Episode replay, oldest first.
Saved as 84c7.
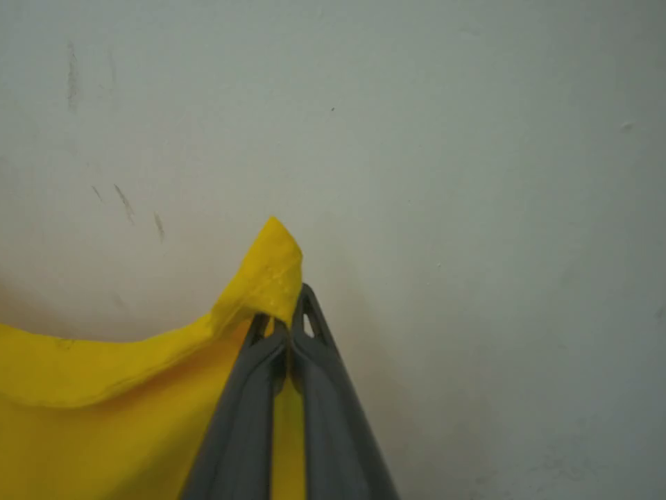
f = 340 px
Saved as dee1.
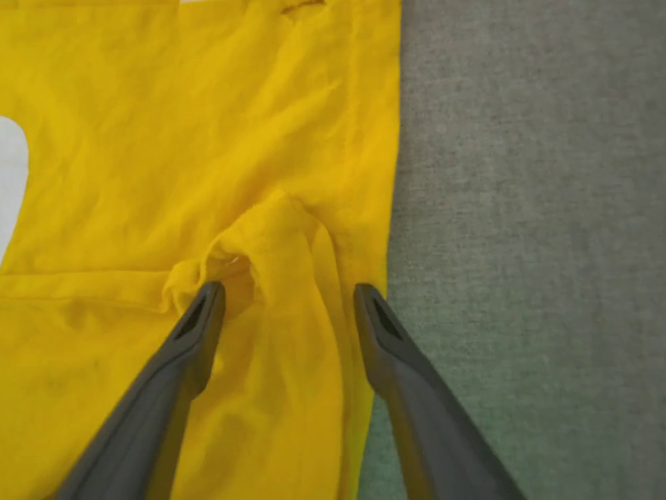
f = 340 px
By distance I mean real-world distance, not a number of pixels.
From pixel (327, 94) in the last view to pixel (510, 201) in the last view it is sixty-eight millimetres.
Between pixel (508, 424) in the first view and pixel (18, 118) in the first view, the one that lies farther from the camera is pixel (508, 424) in the first view.
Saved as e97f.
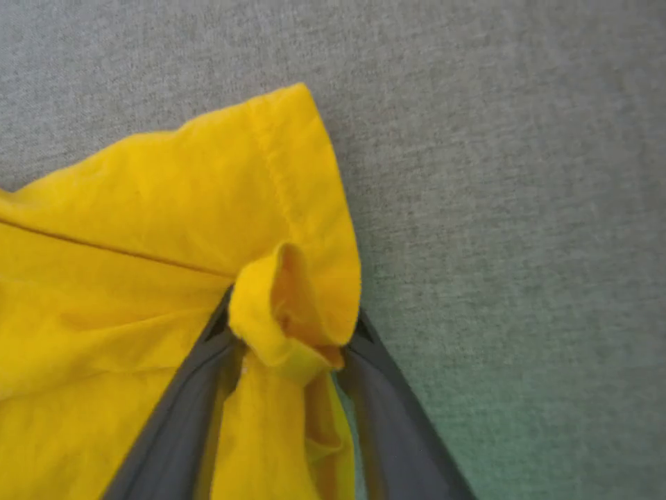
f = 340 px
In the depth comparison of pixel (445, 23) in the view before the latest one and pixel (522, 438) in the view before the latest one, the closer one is pixel (522, 438) in the view before the latest one.
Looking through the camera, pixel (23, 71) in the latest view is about one hundred sixteen millimetres away.
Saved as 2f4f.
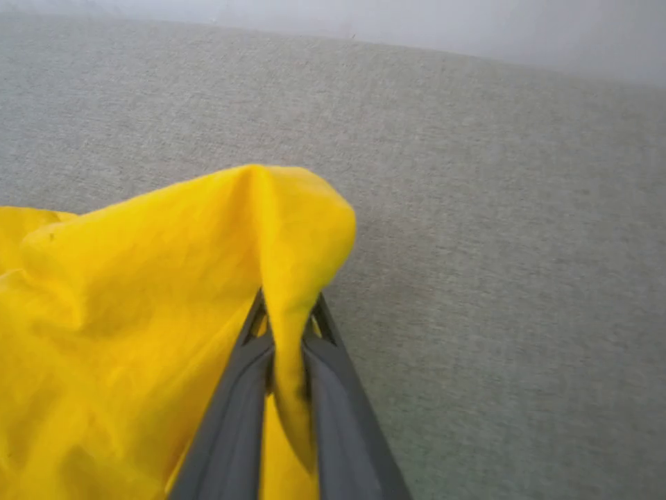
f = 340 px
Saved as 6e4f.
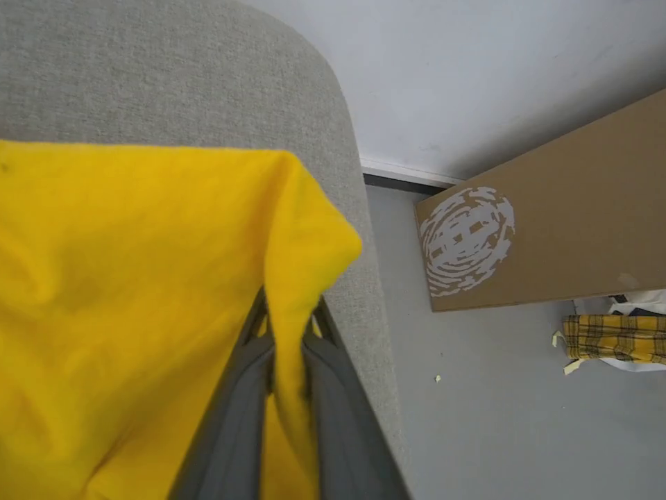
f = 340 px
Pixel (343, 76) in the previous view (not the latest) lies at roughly two hundred forty-eight millimetres from the camera.
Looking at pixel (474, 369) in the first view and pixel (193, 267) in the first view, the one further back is pixel (474, 369) in the first view.
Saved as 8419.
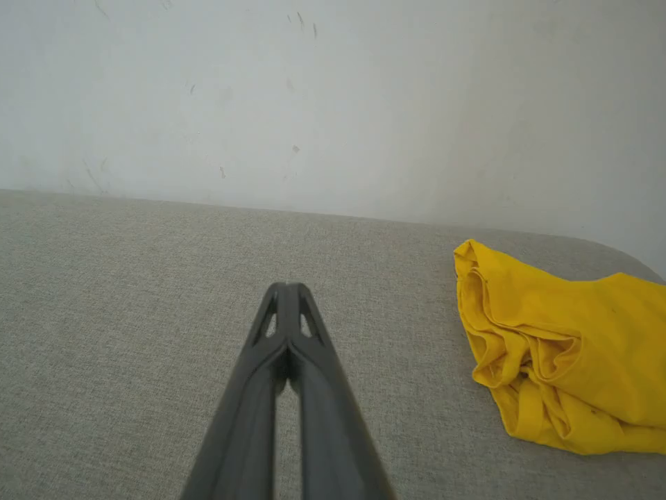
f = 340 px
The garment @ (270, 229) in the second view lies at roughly ninety-eight millimetres from the camera.
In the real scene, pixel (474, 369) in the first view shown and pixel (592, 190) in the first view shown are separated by one hundred nine millimetres, point to point.
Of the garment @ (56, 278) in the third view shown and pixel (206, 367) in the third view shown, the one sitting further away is the garment @ (56, 278) in the third view shown.
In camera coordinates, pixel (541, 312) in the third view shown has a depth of ninety-four millimetres.
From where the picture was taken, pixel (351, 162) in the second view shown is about one hundred fifteen millimetres away.
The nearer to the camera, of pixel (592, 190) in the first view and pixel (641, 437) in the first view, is pixel (592, 190) in the first view.
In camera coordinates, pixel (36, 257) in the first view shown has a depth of one hundred seventy-seven millimetres.
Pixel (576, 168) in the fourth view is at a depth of two hundred eleven millimetres.
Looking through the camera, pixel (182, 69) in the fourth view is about two hundred fifty-one millimetres away.
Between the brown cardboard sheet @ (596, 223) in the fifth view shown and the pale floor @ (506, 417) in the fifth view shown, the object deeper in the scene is the pale floor.
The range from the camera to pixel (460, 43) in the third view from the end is three hundred sixty-four millimetres.
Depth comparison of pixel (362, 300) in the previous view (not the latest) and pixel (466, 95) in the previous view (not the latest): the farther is pixel (466, 95) in the previous view (not the latest).
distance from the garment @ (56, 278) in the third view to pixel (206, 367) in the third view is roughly sixty-five millimetres
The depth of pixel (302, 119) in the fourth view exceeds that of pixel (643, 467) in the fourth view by eighty millimetres.
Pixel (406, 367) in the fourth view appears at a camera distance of one hundred fifty-three millimetres.
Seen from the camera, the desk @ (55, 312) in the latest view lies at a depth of two hundred forty-seven millimetres.
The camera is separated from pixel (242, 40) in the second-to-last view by two hundred twenty-five millimetres.
